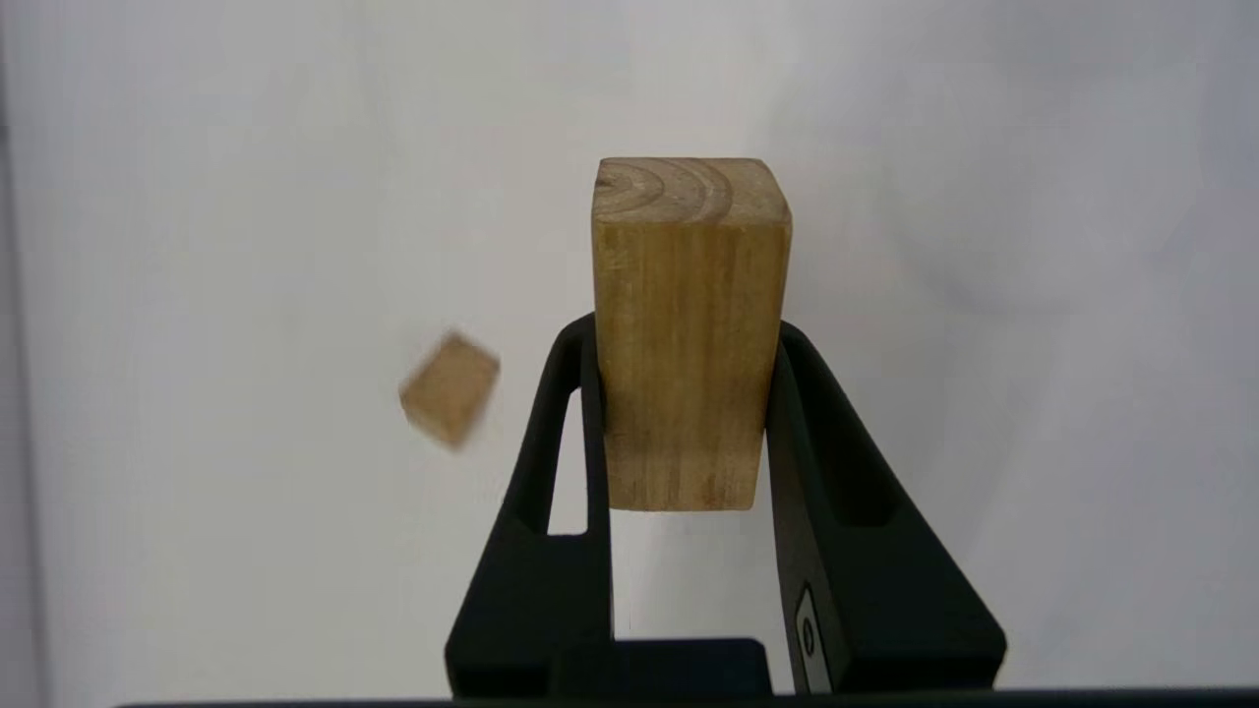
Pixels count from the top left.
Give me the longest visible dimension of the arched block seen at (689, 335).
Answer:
I make the arched block seen at (689, 335) about 6.5 cm.
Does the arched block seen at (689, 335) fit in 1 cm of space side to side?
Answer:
No.
